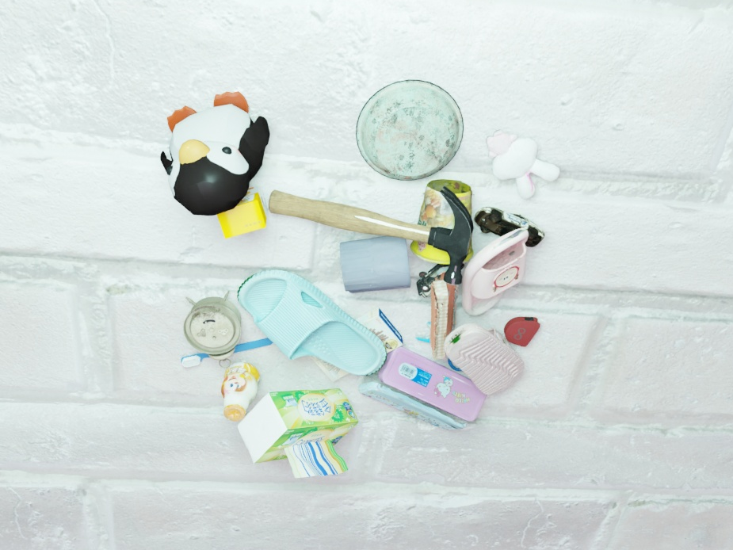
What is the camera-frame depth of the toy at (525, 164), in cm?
107.9
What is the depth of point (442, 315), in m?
1.16
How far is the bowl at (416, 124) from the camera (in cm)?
104.6
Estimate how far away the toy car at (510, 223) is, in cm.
114.0
